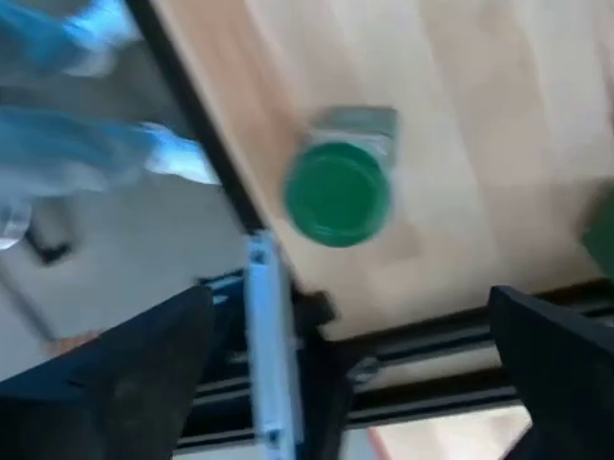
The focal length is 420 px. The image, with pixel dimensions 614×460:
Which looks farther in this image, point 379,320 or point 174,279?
point 174,279

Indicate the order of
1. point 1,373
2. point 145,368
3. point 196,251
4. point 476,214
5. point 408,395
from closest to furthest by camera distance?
point 145,368 < point 476,214 < point 408,395 < point 196,251 < point 1,373

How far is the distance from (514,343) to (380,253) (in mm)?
192

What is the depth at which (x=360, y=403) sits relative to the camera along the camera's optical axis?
0.34 meters

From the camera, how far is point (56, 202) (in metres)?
1.32

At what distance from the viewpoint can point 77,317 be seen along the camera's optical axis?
153.2 cm

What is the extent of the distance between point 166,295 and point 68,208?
0.41 meters

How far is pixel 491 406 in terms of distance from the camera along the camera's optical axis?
302 millimetres

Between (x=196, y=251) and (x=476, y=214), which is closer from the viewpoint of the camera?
(x=476, y=214)

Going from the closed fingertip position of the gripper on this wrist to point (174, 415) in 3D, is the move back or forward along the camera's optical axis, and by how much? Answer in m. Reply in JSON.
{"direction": "back", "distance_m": 0.024}

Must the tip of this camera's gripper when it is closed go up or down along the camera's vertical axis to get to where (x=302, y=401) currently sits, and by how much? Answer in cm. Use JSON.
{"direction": "down", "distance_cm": 9.6}

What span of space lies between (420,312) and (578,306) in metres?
0.10

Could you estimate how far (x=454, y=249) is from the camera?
0.27 metres

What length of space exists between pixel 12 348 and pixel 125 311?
66.2 cm

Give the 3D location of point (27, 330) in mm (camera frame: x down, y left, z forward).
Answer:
(396, 1102, 1633)

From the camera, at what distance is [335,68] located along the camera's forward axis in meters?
0.24

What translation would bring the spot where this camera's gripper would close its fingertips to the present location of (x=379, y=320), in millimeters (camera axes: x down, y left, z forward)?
(48, -42, 199)

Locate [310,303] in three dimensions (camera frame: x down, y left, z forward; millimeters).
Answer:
(55, -3, 311)

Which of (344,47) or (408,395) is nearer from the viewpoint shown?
(344,47)

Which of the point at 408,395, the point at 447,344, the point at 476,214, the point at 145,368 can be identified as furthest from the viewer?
the point at 408,395

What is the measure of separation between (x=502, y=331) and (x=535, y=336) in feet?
0.04

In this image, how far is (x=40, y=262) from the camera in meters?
1.45

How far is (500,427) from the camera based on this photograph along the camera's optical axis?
1.057ft

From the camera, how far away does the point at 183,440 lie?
0.43 meters

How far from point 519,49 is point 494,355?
0.20 m

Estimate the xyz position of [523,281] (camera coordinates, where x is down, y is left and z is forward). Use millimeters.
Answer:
(34, -143, 270)

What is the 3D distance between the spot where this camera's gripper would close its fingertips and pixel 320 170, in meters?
0.07
